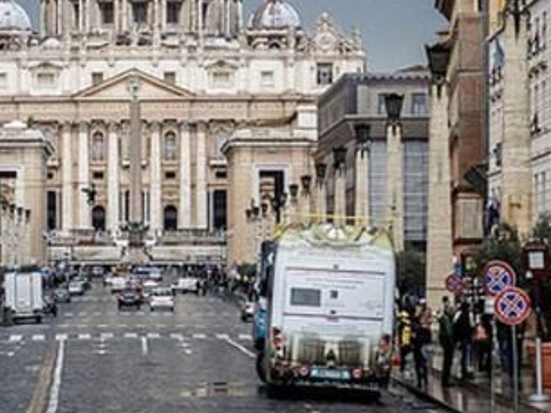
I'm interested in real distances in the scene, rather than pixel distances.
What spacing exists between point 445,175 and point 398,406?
16958mm

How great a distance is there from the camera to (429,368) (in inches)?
2158

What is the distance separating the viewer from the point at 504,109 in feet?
163

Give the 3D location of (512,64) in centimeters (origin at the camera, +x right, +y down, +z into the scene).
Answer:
(423, -256, 4884)

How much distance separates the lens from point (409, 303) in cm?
5681

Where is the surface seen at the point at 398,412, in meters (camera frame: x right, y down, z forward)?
(1.83, 3.07, 40.71)

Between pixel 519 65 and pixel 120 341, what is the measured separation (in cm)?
3145

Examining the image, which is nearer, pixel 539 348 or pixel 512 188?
pixel 539 348

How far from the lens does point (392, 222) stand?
69183 mm

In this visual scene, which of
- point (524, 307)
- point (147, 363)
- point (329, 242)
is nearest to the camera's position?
point (524, 307)

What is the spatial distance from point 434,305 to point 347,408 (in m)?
20.7

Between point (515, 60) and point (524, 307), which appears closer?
point (524, 307)

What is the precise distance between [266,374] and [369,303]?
2636 mm

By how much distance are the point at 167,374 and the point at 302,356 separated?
1052 centimetres

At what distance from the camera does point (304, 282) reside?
144ft

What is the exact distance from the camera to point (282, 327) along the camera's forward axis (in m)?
43.9

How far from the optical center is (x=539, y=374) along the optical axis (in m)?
39.4

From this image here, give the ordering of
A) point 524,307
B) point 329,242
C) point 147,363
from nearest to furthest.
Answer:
point 524,307
point 329,242
point 147,363

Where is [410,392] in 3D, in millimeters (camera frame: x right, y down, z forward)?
(2342, 3221, 47305)

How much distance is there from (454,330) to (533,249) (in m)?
7.61

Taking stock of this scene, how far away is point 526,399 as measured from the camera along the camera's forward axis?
40668 mm

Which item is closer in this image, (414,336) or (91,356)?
(414,336)

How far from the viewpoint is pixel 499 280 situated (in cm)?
3772
